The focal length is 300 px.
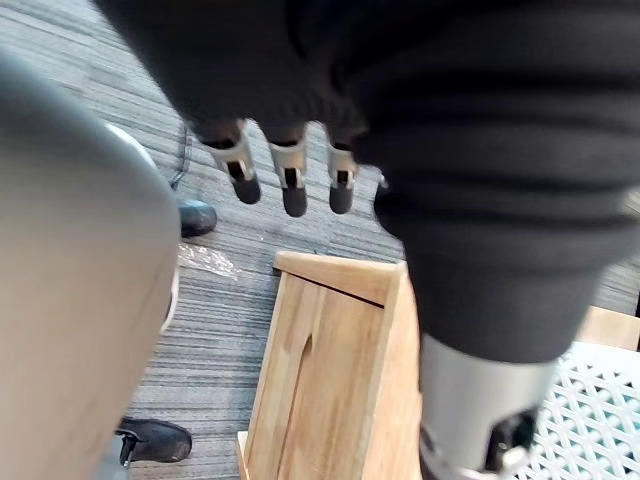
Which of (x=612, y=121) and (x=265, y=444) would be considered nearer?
(x=612, y=121)

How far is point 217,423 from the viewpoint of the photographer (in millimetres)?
645

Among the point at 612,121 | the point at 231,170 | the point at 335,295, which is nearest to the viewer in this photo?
the point at 612,121

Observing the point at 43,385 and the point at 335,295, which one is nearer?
the point at 43,385

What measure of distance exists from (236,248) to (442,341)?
0.607m

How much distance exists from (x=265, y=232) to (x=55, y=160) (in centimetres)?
55.2

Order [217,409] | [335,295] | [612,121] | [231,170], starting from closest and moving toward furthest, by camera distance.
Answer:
[612,121]
[231,170]
[335,295]
[217,409]

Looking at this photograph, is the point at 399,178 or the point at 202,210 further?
the point at 202,210

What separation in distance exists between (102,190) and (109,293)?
0.040 m

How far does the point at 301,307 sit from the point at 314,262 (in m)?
0.079

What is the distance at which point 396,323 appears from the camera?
260 millimetres

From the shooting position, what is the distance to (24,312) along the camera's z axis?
0.090 meters

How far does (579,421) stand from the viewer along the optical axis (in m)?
0.237

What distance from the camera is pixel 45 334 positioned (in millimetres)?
96

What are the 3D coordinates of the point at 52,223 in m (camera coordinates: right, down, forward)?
(-0.091, -0.009, 0.098)

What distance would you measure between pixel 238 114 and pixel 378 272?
229mm

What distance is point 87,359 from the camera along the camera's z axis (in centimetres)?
11.1

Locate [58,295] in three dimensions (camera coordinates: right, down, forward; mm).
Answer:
(-90, 14, 99)

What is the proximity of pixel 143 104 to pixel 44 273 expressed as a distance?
586 millimetres

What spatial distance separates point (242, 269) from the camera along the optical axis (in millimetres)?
640

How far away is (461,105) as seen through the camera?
5.0 cm

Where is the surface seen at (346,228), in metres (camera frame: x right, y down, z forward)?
(0.042, -0.055, 0.721)

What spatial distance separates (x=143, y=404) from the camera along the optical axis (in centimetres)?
59.0
